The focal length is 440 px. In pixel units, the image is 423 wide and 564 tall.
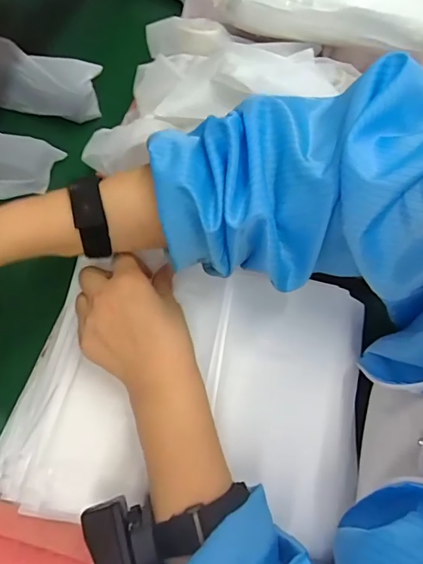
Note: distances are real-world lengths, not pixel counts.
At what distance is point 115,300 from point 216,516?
0.163 m

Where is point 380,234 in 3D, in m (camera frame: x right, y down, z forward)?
(0.112, -0.032, 0.284)

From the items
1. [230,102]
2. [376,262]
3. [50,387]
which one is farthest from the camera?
[230,102]

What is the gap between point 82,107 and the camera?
0.505 metres

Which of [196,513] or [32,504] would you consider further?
[32,504]

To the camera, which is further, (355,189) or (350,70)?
(350,70)

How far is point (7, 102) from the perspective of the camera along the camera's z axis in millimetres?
517

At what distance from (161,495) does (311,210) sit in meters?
0.215

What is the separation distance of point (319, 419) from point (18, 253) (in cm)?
27.5

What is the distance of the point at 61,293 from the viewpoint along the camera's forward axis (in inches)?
22.68

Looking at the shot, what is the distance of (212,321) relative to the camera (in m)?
0.396

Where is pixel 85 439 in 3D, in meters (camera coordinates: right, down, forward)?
(-0.096, 0.119, 0.343)

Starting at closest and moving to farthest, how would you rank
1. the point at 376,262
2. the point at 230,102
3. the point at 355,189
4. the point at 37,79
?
1. the point at 355,189
2. the point at 376,262
3. the point at 230,102
4. the point at 37,79

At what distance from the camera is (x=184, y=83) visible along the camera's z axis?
0.445 metres

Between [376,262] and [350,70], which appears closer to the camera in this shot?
[376,262]

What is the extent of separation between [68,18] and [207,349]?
645 mm

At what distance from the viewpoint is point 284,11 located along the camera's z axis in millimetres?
477

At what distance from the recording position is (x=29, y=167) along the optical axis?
1.529 ft

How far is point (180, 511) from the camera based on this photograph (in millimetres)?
288

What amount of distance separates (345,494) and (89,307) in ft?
0.803

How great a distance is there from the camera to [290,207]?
31.0 cm

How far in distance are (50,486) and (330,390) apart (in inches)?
9.25

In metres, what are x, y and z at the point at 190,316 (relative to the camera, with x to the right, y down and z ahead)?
(-0.019, 0.030, 0.396)
